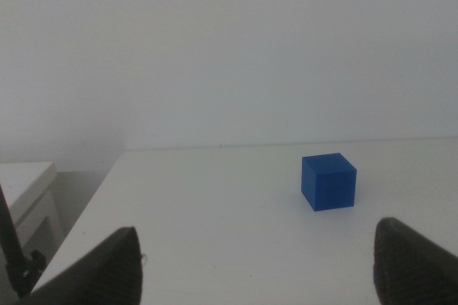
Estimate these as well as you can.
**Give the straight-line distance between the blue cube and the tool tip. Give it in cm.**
33.8 cm

